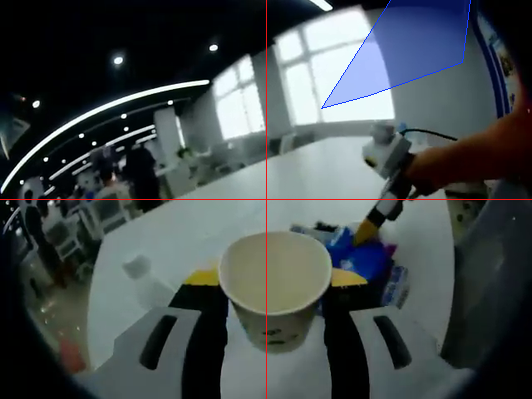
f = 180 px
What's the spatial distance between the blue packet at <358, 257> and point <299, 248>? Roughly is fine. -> 0.15 meters
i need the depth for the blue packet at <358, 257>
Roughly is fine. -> 0.21 meters
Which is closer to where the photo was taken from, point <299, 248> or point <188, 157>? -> Point <299, 248>
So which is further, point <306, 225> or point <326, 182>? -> Point <326, 182>
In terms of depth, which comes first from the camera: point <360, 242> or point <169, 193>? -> Point <360, 242>
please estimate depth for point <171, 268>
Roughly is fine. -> 0.36 meters
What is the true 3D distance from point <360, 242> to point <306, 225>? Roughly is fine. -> 0.22 meters
